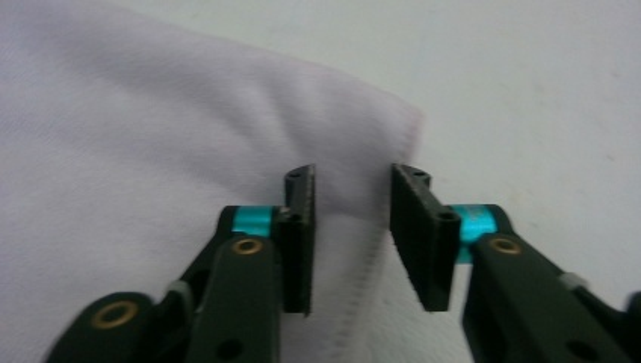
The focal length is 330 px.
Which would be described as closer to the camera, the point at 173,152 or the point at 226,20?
the point at 173,152

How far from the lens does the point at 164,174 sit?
0.385ft

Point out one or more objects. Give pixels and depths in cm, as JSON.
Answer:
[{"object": "stitched hem", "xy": [371, 250], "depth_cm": 10.2}]

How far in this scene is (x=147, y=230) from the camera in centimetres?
11.5

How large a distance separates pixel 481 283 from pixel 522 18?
0.186 metres

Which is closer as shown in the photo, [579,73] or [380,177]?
[380,177]

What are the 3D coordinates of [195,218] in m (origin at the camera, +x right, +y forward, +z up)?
(-0.042, 0.110, -0.013)

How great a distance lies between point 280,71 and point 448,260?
0.089 m

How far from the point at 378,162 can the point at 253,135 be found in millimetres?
47

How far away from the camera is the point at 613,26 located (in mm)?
187

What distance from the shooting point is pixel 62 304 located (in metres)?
0.095

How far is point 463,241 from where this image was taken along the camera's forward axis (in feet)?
0.243

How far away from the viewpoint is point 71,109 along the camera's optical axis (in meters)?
0.138

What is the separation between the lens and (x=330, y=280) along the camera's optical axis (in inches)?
3.82

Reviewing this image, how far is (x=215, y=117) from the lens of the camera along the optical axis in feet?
0.410

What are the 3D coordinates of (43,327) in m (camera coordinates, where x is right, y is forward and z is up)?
(-0.079, 0.093, -0.042)

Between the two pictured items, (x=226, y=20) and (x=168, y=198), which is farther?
(x=226, y=20)

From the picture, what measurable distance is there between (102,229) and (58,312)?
26 millimetres
